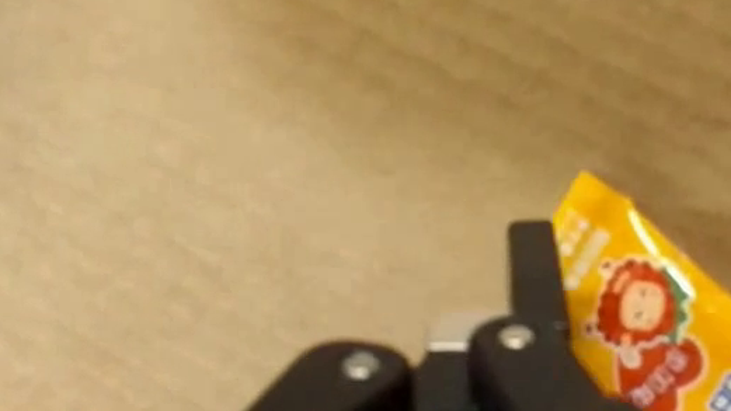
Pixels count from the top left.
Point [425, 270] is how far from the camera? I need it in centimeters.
18.8 centimeters

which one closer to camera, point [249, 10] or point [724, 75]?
Point [724, 75]

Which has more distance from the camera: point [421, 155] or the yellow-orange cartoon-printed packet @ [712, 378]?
Point [421, 155]

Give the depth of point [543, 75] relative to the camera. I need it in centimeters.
17.8 centimeters

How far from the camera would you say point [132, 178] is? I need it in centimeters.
20.8 centimeters

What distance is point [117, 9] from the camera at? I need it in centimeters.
20.7 centimeters

